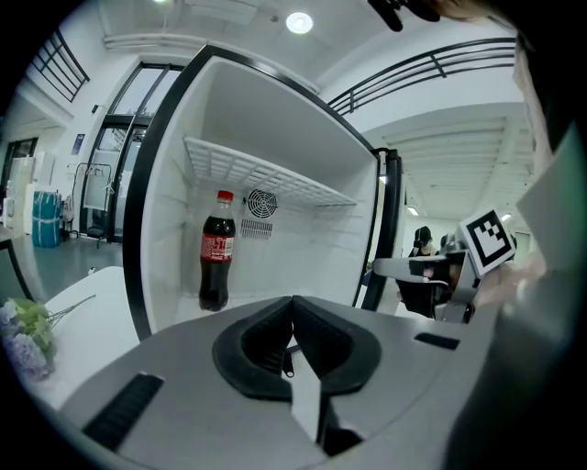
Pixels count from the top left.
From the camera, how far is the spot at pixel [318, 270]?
The depth of the spot at pixel [318, 270] is 40.1 centimetres.
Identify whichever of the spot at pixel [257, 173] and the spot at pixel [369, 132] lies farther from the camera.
For the spot at pixel [257, 173] versus the spot at pixel [369, 132], the deeper object is the spot at pixel [369, 132].
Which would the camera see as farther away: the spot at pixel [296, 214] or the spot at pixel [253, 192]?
In terms of distance to the camera, between the spot at pixel [296, 214] and the spot at pixel [253, 192] the larger belongs to the spot at pixel [296, 214].
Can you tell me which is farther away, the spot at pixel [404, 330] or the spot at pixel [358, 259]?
Between the spot at pixel [404, 330] and the spot at pixel [358, 259], the greater distance from the camera belongs to the spot at pixel [358, 259].
